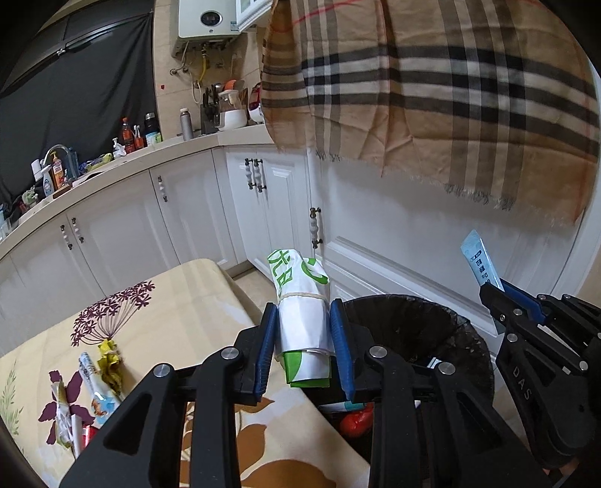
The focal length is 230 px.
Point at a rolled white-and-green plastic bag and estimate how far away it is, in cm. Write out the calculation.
Pixel: (300, 300)
Endpoints: (279, 320), (328, 315)
Apparent size = √((328 - 279)² + (320 - 315)²) = 49 px
Real size ≈ 2.5 cm
Depth = focal length × real size / apparent size = 230 × 2.5 / 49 = 11.7 cm
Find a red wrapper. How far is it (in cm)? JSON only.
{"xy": [354, 420], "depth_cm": 25.5}
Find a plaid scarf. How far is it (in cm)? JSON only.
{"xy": [450, 94], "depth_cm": 19.3}
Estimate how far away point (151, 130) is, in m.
1.081
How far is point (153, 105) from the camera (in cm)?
100.7
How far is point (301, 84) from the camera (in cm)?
38.7
